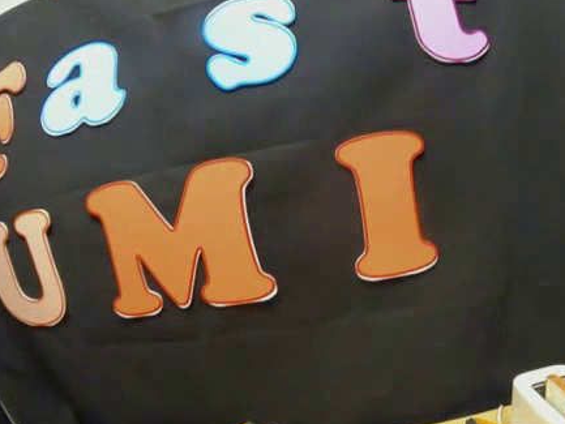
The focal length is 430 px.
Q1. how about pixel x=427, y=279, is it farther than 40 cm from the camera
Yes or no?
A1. Yes

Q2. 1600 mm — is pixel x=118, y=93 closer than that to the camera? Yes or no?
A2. Yes

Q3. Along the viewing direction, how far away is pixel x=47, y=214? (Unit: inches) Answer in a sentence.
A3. The range from the camera to pixel x=47, y=214 is 32.3 in.

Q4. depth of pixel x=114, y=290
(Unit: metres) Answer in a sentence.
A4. The camera sees pixel x=114, y=290 at a depth of 0.829 m.

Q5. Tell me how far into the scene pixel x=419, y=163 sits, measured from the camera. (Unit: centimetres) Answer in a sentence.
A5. The distance between the lens and pixel x=419, y=163 is 75.2 cm.

